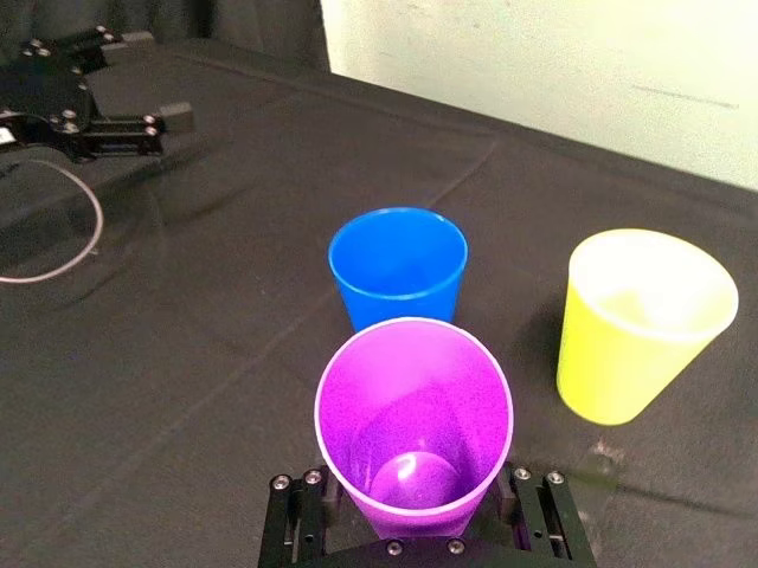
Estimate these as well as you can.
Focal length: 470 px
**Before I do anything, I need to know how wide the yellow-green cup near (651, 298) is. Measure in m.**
about 0.061 m

